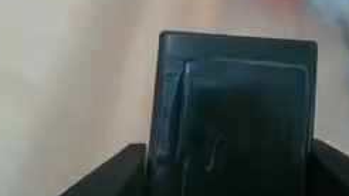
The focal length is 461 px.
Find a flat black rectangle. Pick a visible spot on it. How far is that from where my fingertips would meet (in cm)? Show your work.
Where the fingertips would meet: at (227, 163), depth ≈ 11.0 cm
Flat black rectangle: at (224, 179), depth ≈ 9.4 cm
Forward = object depth - fingertip depth = 9.4 - 11.0 = -1.6 cm
Right of the fingertips ≈ -0.2 cm
Down from the fingertips ≈ 0.1 cm
Total distance = √(forward² + right² + down²) = √((-1.6)² + (-0.2)² + 0.1²) = 1.6 cm
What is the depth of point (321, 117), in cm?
24.8
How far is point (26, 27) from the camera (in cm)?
25.1
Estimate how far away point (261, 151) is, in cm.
9.5
